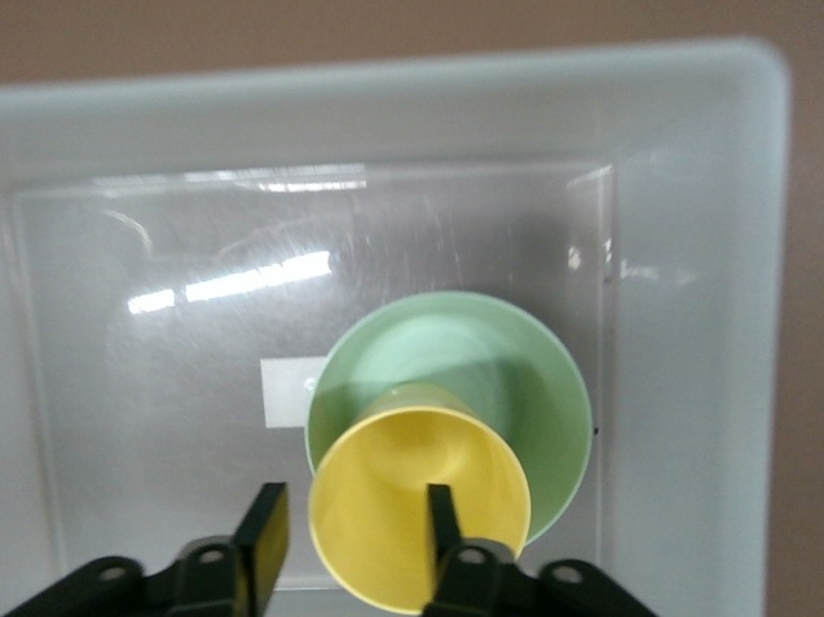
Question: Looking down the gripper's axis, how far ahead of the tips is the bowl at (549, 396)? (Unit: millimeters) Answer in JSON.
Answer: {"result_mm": 82}

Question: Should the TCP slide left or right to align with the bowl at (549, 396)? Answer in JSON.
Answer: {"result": "right"}

